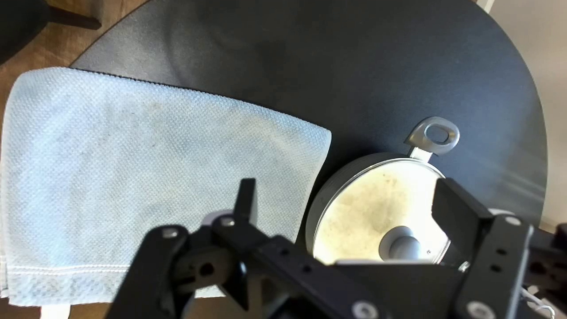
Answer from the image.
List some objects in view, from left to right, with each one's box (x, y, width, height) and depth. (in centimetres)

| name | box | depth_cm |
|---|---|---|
| light blue towel | [0, 68, 330, 238] | 43.3 |
| silver pot with lid | [306, 117, 154, 147] | 60.1 |

